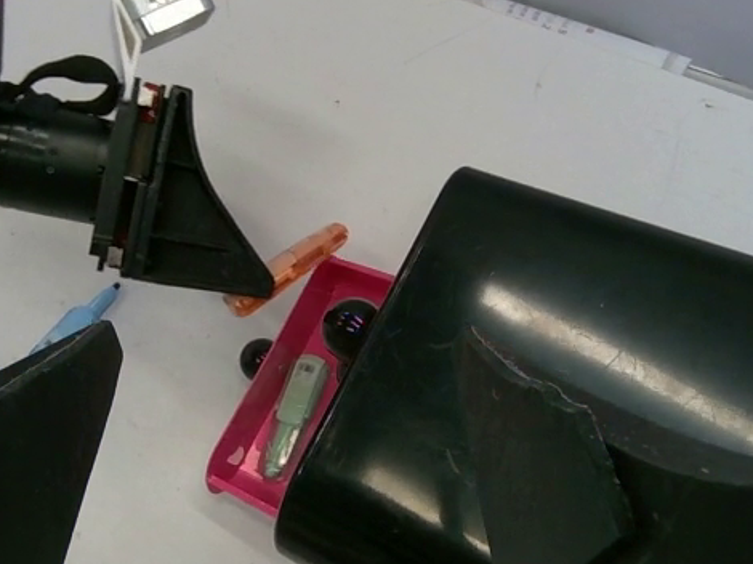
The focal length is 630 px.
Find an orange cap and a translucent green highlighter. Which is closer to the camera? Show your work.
Orange cap: pixel (305, 253), depth: about 38.1 cm
Translucent green highlighter: pixel (308, 374), depth: about 42.4 cm
Compare the depths: 38.1 < 42.4
Answer: orange cap
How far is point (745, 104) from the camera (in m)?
0.497
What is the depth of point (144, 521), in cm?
41.3
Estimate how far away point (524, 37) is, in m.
0.570
